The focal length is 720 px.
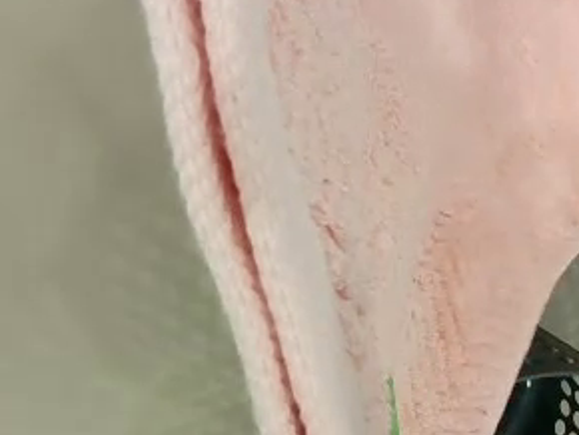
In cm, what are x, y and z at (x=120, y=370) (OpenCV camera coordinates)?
(-13.5, 12.1, 55.8)

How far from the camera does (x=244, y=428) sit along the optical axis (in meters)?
0.584

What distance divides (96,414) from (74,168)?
0.204 m

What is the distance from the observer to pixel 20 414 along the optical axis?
0.560 meters

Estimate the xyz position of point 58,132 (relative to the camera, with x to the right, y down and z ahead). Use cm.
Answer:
(-16.7, -6.2, 50.4)

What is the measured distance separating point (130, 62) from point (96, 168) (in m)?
0.080

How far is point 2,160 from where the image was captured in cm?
50.5

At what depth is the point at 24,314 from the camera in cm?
53.8

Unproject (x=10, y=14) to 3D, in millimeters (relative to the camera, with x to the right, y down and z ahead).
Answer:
(-199, -145, 478)

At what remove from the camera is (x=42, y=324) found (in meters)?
0.541

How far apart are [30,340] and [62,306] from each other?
1.63 inches

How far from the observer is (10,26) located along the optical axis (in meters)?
0.480

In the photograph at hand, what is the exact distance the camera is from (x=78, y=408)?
0.563 m

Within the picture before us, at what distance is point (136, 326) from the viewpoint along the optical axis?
0.549 metres

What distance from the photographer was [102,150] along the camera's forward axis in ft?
1.675

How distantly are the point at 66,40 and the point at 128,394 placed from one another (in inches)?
11.01
